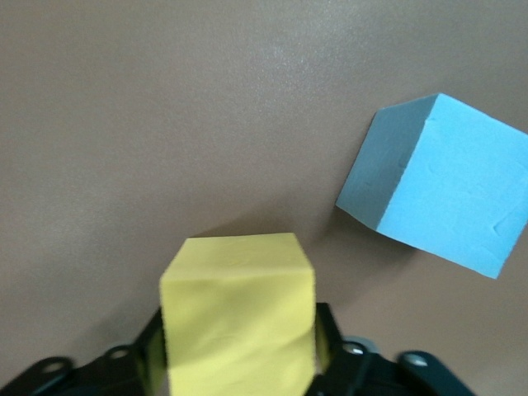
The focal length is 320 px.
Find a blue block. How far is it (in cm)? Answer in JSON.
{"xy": [445, 214], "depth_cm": 12.9}
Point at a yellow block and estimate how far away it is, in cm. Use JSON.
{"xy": [239, 318], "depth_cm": 12.7}
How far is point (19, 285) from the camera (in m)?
0.182
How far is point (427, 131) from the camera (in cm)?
12.6
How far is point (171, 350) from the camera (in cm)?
12.8
